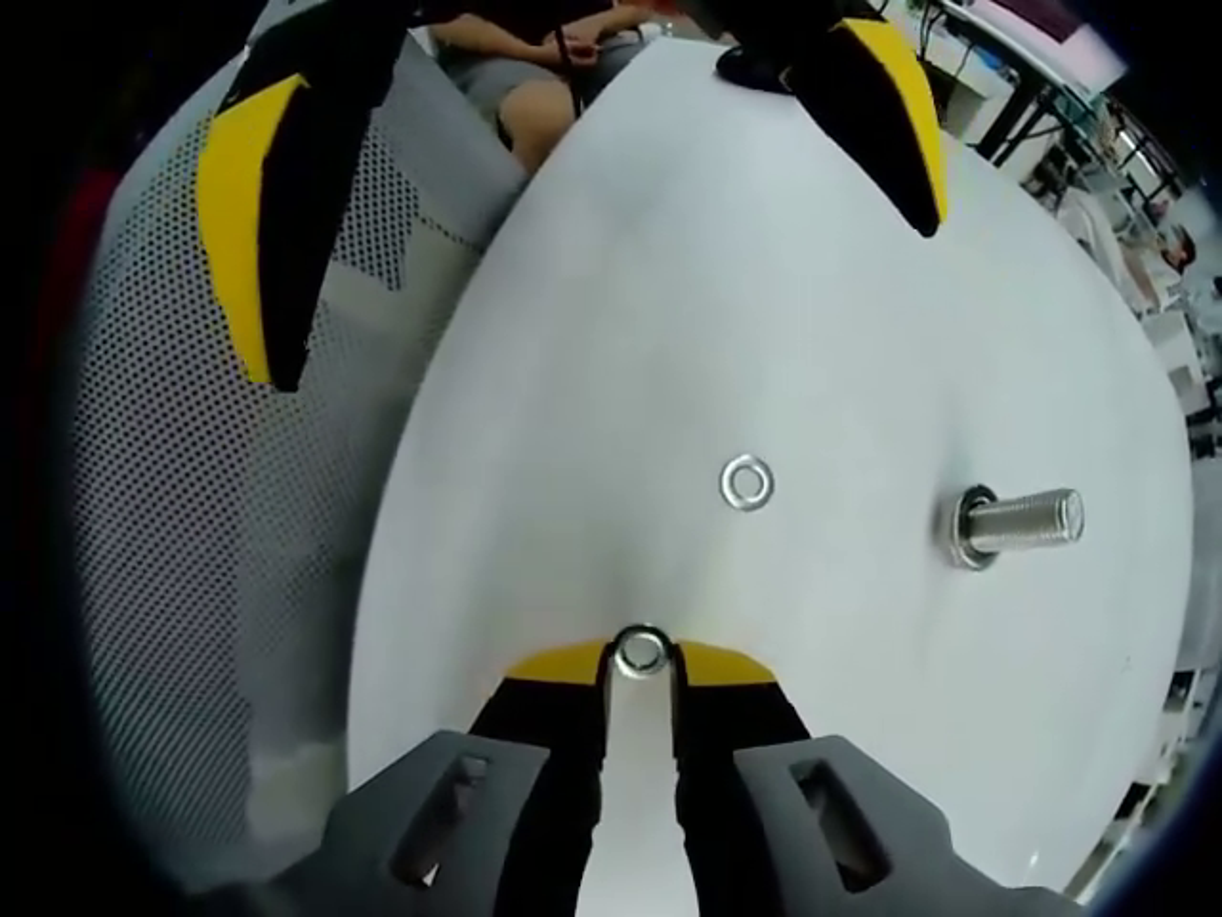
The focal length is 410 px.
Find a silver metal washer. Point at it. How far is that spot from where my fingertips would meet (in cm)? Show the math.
Where the fingertips would meet: at (636, 653), depth ≈ 12.5 cm
Silver metal washer: at (745, 467), depth ≈ 13.9 cm
Ahead = object depth - fingertip depth = 13.9 - 12.5 = 1.4 cm
Right of the fingertips ≈ 3.9 cm
Down from the fingertips ≈ -6.2 cm
Total distance = √(ahead² + right² + down²) = √(1.4² + 3.9² + (-6.2)²) = 7.5 cm
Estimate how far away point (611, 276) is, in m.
0.155
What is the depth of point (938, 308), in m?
0.152
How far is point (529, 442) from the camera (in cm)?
14.2
